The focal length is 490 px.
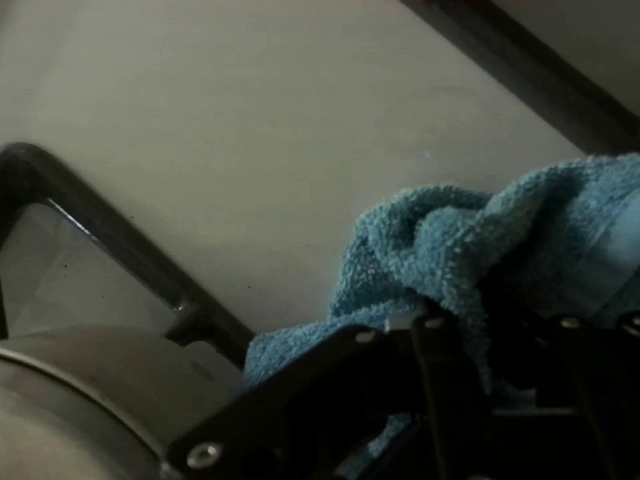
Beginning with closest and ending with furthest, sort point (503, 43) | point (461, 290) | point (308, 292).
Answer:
1. point (461, 290)
2. point (503, 43)
3. point (308, 292)

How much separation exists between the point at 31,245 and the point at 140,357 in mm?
121

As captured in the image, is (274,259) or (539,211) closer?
(539,211)

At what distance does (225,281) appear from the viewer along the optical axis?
21.7cm

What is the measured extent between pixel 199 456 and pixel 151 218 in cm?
15.4

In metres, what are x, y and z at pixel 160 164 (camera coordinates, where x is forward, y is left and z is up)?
(0.218, 0.068, 0.032)

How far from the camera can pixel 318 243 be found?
202 millimetres

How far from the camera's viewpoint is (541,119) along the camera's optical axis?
171 mm

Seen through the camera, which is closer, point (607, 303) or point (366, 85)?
point (607, 303)

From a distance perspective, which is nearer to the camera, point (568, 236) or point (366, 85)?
point (568, 236)

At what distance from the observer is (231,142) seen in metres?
0.207

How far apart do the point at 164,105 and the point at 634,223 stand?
18.1 cm

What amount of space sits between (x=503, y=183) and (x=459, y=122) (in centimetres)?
2.8

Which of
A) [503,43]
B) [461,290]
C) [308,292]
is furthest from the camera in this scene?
[308,292]

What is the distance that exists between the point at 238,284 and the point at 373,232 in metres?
0.086

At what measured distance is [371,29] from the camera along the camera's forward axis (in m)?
0.183

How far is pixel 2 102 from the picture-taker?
23.5cm

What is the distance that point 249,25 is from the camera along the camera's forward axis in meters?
0.197

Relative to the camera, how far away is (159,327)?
0.232 meters

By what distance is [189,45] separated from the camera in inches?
8.08

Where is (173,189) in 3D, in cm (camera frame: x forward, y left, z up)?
(21.8, 6.3, 2.2)

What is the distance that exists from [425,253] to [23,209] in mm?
197

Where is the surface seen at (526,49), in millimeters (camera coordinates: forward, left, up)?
(168, -73, 68)
